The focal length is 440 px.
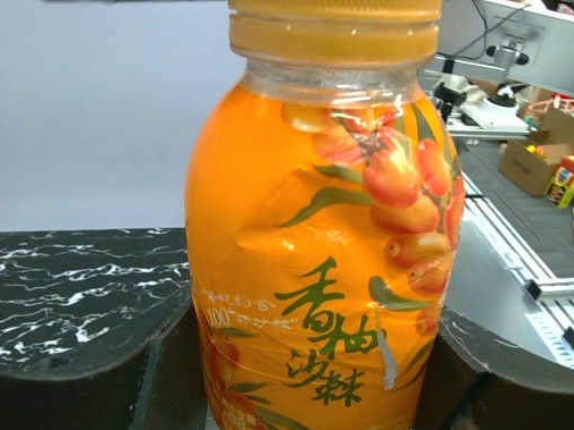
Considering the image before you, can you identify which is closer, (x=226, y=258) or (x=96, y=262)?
(x=226, y=258)

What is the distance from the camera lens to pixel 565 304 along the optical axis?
2.522 feet

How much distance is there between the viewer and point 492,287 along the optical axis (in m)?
0.80

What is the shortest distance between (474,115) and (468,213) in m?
0.52

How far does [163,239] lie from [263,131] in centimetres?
80.1

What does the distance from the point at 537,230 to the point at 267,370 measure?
9.021ft

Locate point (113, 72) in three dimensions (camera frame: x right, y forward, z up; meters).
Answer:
(-0.280, 0.741, 0.231)

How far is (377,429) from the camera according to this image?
0.10 m

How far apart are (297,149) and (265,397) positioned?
54 mm

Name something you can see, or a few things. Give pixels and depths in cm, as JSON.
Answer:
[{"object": "smooth orange cap", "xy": [338, 1], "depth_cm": 6.9}, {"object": "orange bottle", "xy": [316, 239], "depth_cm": 7.9}]

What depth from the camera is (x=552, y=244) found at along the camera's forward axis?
2.33 m

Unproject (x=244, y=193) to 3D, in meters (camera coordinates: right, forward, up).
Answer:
(-0.007, 0.080, 0.004)

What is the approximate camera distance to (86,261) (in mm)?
780

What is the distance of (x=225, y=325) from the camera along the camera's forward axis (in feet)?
0.30

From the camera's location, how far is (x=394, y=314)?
8.5cm

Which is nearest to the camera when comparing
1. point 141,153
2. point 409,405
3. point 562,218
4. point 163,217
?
point 409,405

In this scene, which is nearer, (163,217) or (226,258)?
(226,258)

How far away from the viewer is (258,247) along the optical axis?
0.08 m
